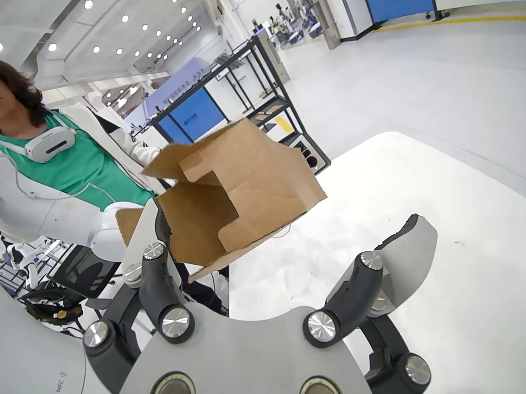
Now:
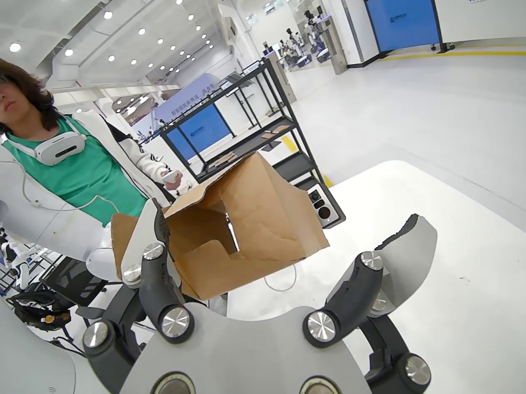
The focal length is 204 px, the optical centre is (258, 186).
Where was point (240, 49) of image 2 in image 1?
[229, 29]
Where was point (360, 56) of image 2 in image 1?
[353, 29]
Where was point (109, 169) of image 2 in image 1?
[102, 162]
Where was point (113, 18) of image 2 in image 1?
[94, 7]
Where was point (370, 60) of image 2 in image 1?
[364, 32]
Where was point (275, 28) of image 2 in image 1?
[263, 4]
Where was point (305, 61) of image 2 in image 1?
[297, 38]
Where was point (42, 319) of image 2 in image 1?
[54, 315]
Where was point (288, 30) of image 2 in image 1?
[277, 5]
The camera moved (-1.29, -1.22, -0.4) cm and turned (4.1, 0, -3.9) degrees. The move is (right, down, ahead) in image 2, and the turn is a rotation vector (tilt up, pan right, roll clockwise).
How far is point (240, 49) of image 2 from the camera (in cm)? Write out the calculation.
Same point in image 1: (229, 29)
Lens distortion: small
Corrected for the turn = (229, 29) rotated by (-4.1, 0, 3.9) degrees = (240, 50)
Shift in y = 50 − 49 = 1 px, too small to triangulate
Estimated depth ≈ 468.2 cm
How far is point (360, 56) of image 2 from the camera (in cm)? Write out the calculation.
Same point in image 1: (353, 29)
Lens distortion: too large to triangulate
Estimated depth ≈ 340.5 cm
